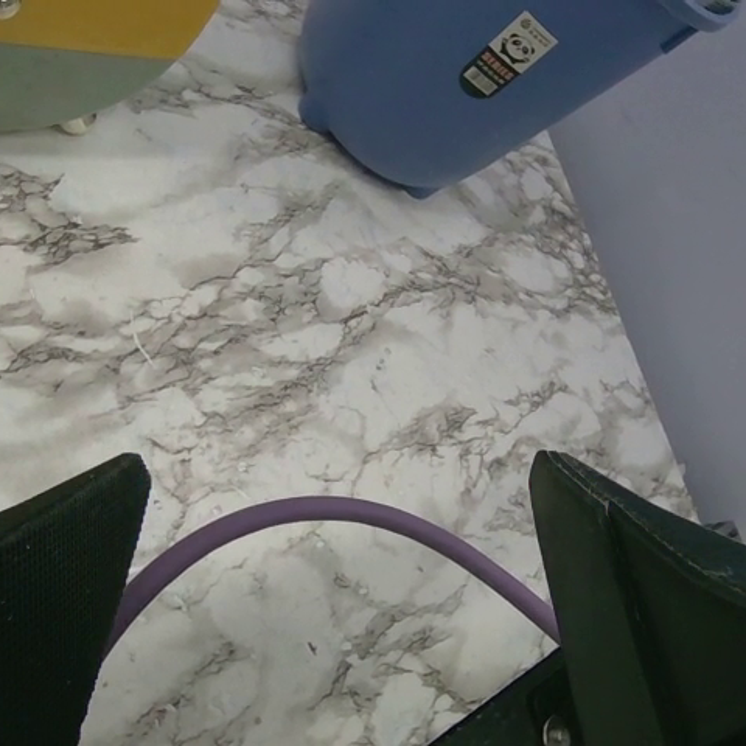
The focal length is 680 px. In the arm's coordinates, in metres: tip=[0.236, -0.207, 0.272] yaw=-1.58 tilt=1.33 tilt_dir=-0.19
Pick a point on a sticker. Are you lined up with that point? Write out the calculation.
Sticker: at (521, 45)
Where the gripper would land if it went straight down: (57, 579)
Error right in the image: about 0.186 m
Error up in the image: about 0.324 m
Image right, in the arm's axes = (cos(yaw), sin(yaw)) = (cos(-1.58), sin(-1.58)) = (-0.009, -1.000)
Image up, in the arm's axes = (-sin(yaw), cos(yaw)) = (1.000, -0.009)
Move = error right * image right + error up * image up = 0.186 * (-0.009, -1.000) + 0.324 * (1.000, -0.009) = (0.322, -0.189) m
New position = tip + move = (0.236, -0.207) + (0.322, -0.189) = (0.558, -0.396) m
Length of the move = sqrt(0.322^2 + (-0.189)^2) = 0.373 m
Lined up (within 0.02 m)? 0.373 >= 0.02, so no
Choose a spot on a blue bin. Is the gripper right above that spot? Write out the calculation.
Blue bin: at (443, 78)
Where the gripper would land if it went straight down: (57, 579)
Error right in the image: about 0.171 m
Error up in the image: about 0.335 m
Image right, in the arm's axes = (cos(yaw), sin(yaw)) = (cos(-1.58), sin(-1.58)) = (-0.009, -1.000)
Image up, in the arm's axes = (-sin(yaw), cos(yaw)) = (1.000, -0.009)
Move = error right * image right + error up * image up = 0.171 * (-0.009, -1.000) + 0.335 * (1.000, -0.009) = (0.333, -0.174) m
New position = tip + move = (0.236, -0.207) + (0.333, -0.174) = (0.569, -0.381) m
Length of the move = sqrt(0.333^2 + (-0.174)^2) = 0.376 m
Lined up (within 0.02 m)? 0.376 >= 0.02, so no
